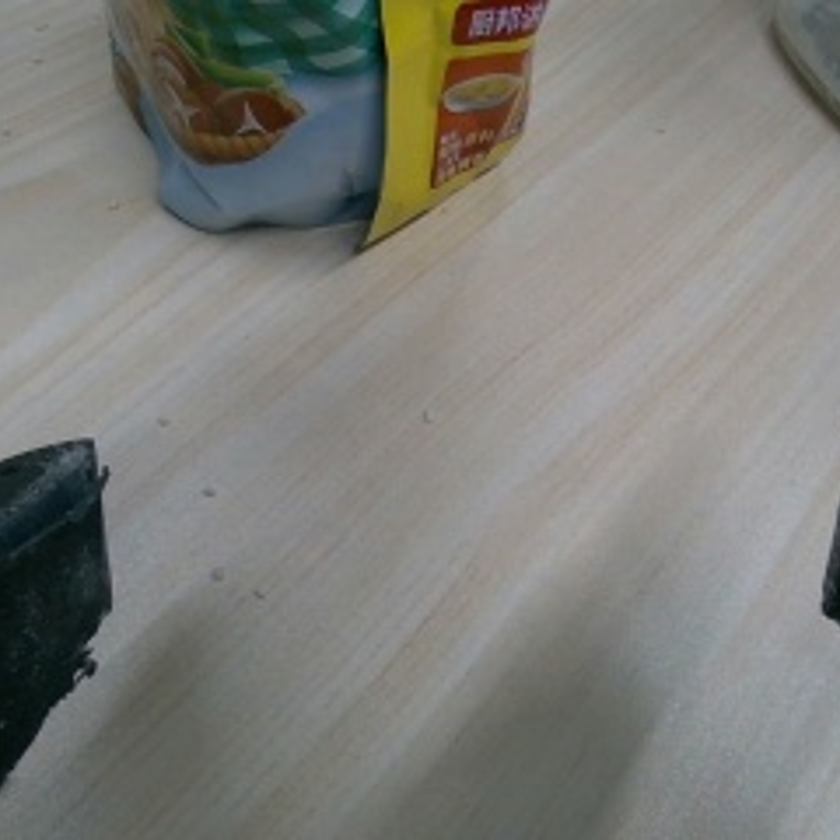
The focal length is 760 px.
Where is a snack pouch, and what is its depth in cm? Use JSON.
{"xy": [267, 96], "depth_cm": 11.4}
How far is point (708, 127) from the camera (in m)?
0.183
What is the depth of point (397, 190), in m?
0.134
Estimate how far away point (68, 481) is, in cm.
7.8
